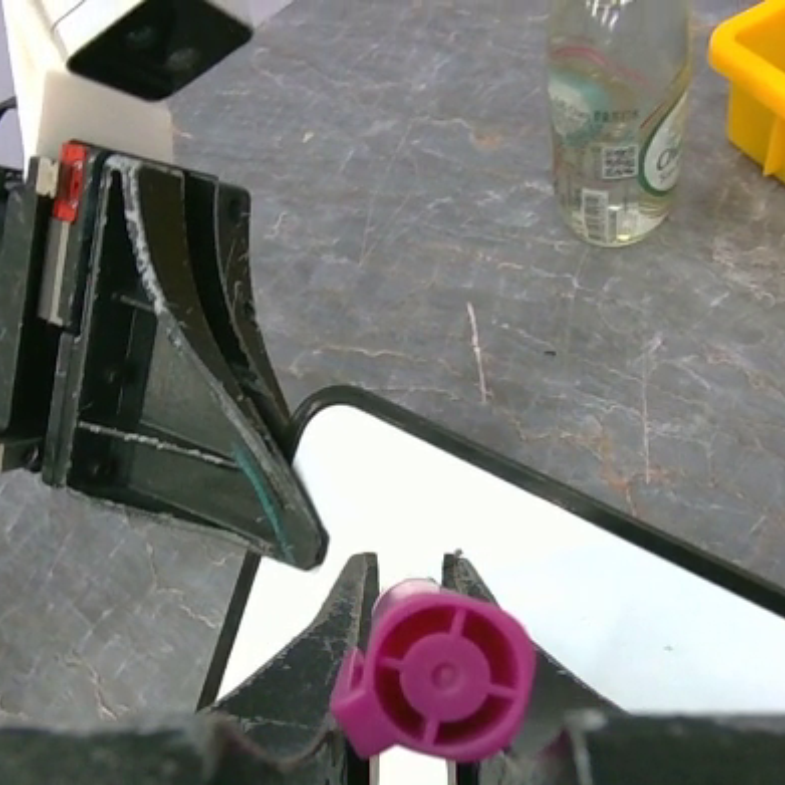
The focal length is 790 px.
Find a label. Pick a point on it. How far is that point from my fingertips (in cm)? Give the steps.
Where the fingertips would meet: at (411, 579), depth ≈ 14.9 cm
Label: at (661, 159), depth ≈ 37.7 cm
Ahead = object depth − fingertip depth = 37.7 − 14.9 = 22.8 cm
Right of the fingertips ≈ 11.7 cm
Down from the fingertips ≈ -17.4 cm
Total distance = √(ahead² + right² + down²) = √(22.8² + 11.7² + (-17.4)²) = 31.0 cm
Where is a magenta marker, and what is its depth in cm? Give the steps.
Pixel: (438, 687)
Opposite edges: (412, 747), (467, 596)
Span in the image = √((467 − 412)² + (747 − 596)²) = 161 px
True span ≈ 1.4 cm
Distance = focal length × true span ÷ span in the image = 790 × 1.4 ÷ 161 = 6.9 cm
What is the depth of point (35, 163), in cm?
20.4
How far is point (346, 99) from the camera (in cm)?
54.3
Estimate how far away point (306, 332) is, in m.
0.439
